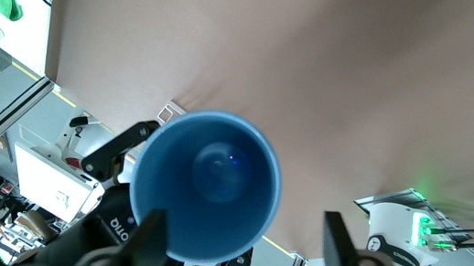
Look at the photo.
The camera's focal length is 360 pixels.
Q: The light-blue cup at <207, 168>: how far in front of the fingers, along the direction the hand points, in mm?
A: 62 millimeters
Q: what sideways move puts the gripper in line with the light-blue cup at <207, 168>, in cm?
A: left: 2.9 centimeters
